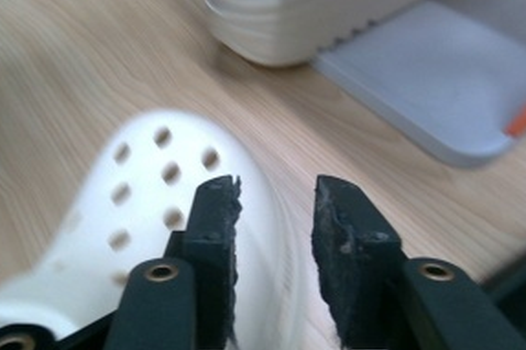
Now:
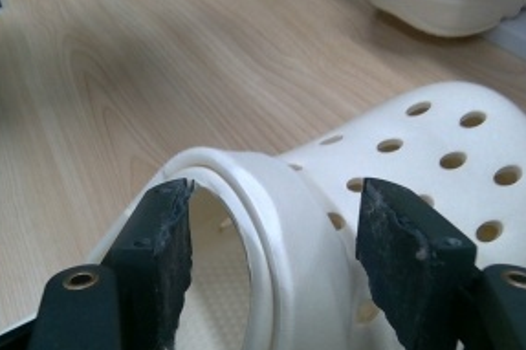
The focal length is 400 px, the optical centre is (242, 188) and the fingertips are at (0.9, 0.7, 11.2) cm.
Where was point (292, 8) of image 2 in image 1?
[151, 33]
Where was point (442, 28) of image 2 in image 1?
[265, 58]
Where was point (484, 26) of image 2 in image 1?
[298, 57]
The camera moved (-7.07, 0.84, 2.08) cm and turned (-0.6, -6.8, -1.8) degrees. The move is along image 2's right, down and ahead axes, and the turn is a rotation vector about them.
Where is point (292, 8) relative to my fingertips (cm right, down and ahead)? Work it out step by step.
In image 1: (151, 33)
Lens distortion: small
With the camera's turn undone = (151, 33) rotated by (0.6, 6.8, 1.8) degrees = (204, 29)
Shift in x = 204 - 292 = -88 px
Pixels from centre = 204 - 242 = -38 px
Depth = (focal length × move right - pixels from centre × move ahead) / shift = (400 × (-7.07) - (-38) × 2.08) / (-88) = (-2828 - (-79.04)) / (-88) = -2748.96 / (-88) = 31.2 cm
Right of the camera = (x - centre x) × depth / focal length = (292 - 242) × 31.2 / 400 = 3.9 cm
Down from the camera = (y - centre y) × depth / focal length = (8 - 188) × 31.2 / 400 = -14.0 cm
Offset = (right, down, depth) - fingertips = (3.9, -14.0, 31.2) - (0.9, 0.7, 11.2) = (3.0, -14.7, 20.0) cm
Between the fingers? no
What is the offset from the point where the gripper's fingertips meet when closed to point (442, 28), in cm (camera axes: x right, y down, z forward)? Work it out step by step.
In image 1: (265, 58)
Lens distortion: small
With the camera's turn undone = (265, 58) rotated by (0.6, 6.8, 1.8) degrees = (318, 53)
Shift in x = 318 - 442 = -124 px
Pixels from centre = 318 - 242 = 76 px
Depth = (focal length × move right - pixels from centre × move ahead) / shift = (400 × (-7.07) - 76 × 2.08) / (-124) = (-2828 - 158.08) / (-124) = -2986.08 / (-124) = 24.1 cm
Right of the camera ≈ 12.2 cm
Down from the camera ≈ -9.7 cm
Offset = (right, down, depth) - fingertips = (12.2, -9.7, 24.1) - (0.9, 0.7, 11.2) = (11.3, -10.4, 12.9) cm
Between the fingers? no
